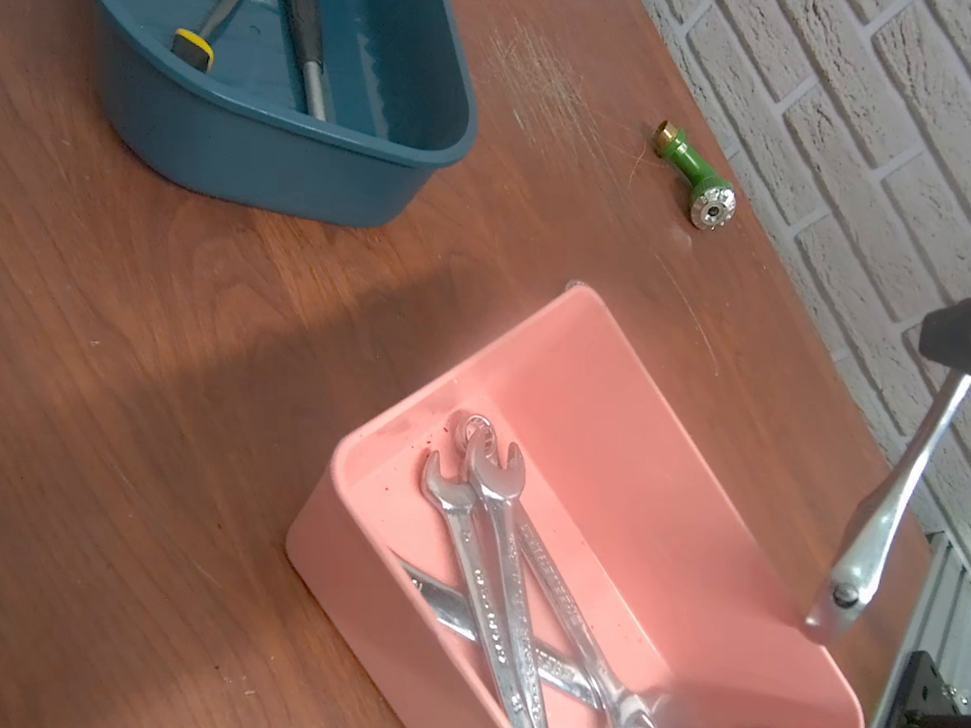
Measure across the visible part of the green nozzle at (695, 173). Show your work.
Real size ≈ 10.2 cm
Opposite edges: (669, 122), (722, 224)
Size in the image = √((722 − 669)² + (224 − 122)²) = 115 px
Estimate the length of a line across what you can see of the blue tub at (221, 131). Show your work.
Real size ≈ 15.9 cm
Opposite edges: (97, 78), (469, 78)
Size in the image = 469 − 97 = 372 px
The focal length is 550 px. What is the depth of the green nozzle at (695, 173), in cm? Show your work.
Distance = focal length × real size / size in the image = 550 × 10.2 / 115 = 48.8 cm
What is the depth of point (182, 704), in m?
0.181
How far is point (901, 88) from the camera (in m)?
0.560
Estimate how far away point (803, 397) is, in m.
0.528
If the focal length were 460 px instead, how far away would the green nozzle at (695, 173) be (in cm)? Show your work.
Distance = focal length × real size / size in the image = 460 × 10.2 / 115 = 40.8 cm
